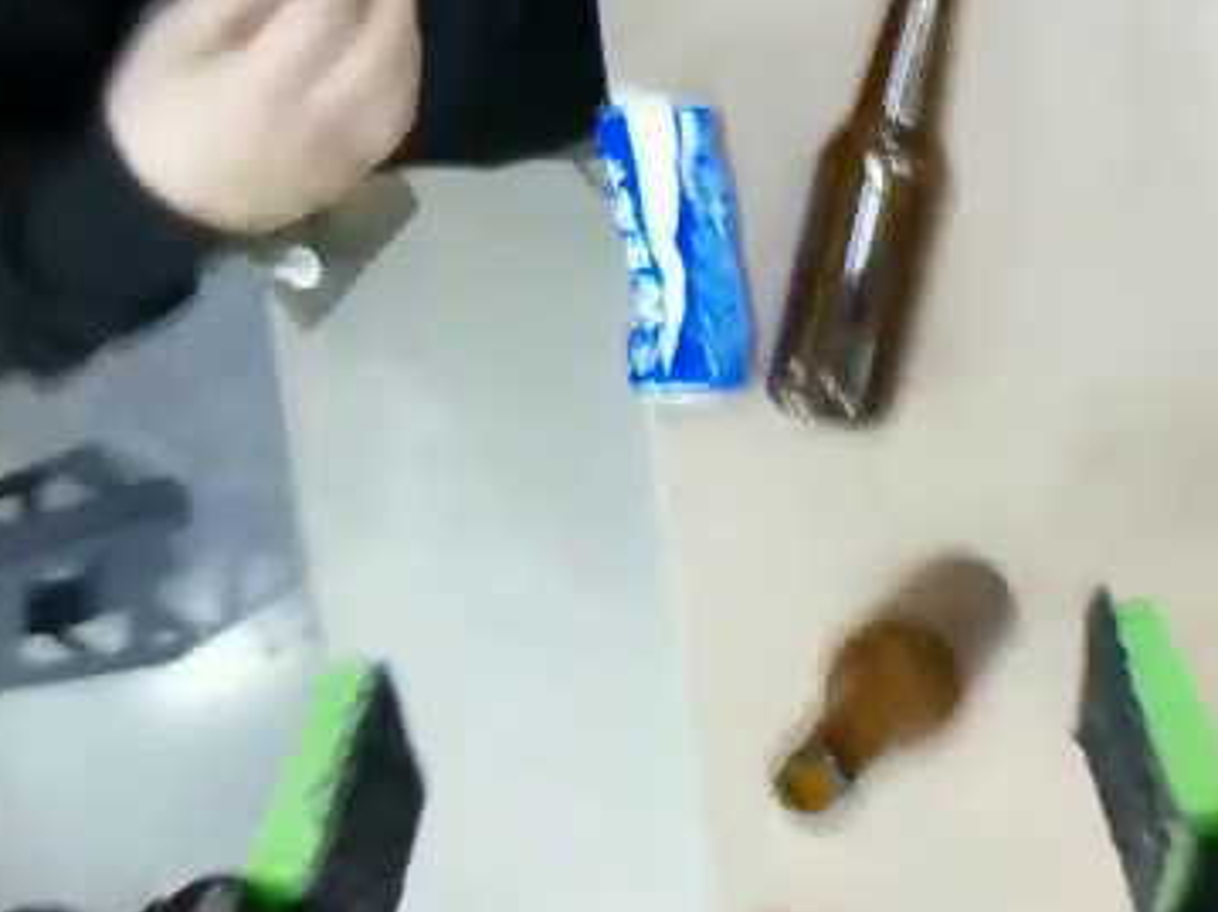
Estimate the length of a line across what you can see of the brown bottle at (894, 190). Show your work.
Real size ≈ 4.8 cm
Edges: (819, 172), (938, 201)
Apparent size = √((938 − 819)² + (201 − 172)²) = 122 px
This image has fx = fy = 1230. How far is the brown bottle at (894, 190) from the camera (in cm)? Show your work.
Distance = focal length × real size ÷ apparent size = 1230 × 4.8 ÷ 122 = 48.4 cm
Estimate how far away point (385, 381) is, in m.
1.714
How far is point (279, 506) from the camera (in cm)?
182.5
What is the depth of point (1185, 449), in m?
0.464
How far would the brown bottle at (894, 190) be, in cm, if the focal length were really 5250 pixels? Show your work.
Distance = focal length × real size ÷ apparent size = 5250 × 4.8 ÷ 122 = 206.6 cm
